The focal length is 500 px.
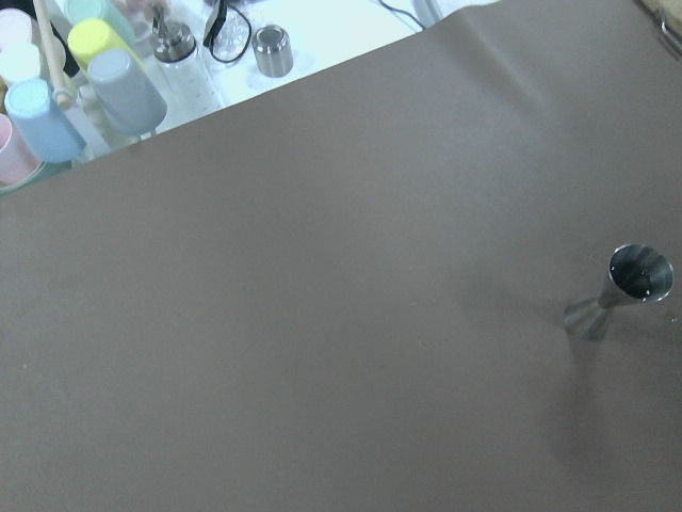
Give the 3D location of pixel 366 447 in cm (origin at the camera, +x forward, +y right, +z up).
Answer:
(44.4, 2.2, -16.9)

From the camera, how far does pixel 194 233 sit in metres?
0.551

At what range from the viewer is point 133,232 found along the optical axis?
0.557 m

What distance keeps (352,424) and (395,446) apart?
1.71 inches

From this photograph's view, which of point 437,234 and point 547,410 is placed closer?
point 547,410

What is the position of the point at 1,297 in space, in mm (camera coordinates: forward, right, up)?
(532, -367, -41)

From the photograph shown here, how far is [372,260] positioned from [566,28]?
41.8cm

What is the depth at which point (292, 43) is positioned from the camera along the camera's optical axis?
81.3 centimetres

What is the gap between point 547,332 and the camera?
478 millimetres

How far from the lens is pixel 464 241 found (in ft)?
1.723

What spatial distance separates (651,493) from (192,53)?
661 mm

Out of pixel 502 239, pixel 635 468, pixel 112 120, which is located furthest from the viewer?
pixel 112 120

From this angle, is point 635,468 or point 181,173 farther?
point 181,173

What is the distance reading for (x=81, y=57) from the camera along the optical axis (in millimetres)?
604

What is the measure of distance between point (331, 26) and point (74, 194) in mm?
494

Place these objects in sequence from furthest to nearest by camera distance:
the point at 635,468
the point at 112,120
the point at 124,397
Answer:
the point at 112,120 > the point at 124,397 > the point at 635,468

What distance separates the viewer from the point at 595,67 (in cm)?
61.3

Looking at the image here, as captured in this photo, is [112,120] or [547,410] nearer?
[547,410]

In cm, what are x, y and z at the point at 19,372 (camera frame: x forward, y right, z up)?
(49.5, -32.3, -11.4)

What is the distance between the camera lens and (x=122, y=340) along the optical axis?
503 mm

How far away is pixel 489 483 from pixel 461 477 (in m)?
0.024

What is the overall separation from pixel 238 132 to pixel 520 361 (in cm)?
41.2

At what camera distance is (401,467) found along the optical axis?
435 mm
